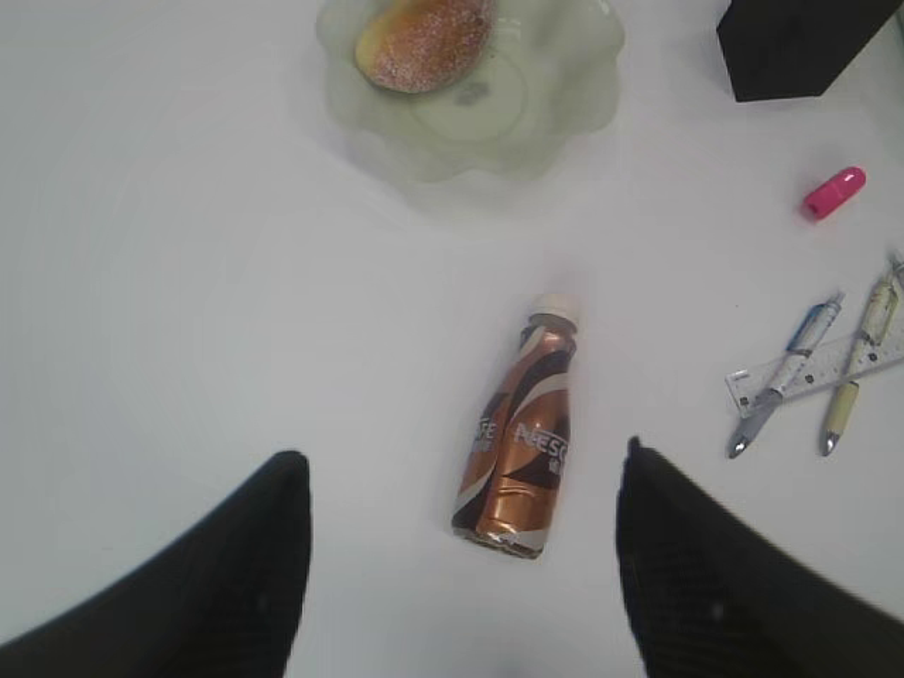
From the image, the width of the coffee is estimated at 5.4 centimetres.
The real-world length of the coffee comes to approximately 16.1 centimetres.
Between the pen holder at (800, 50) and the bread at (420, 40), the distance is 27.1 centimetres.
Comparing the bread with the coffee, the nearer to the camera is the coffee.
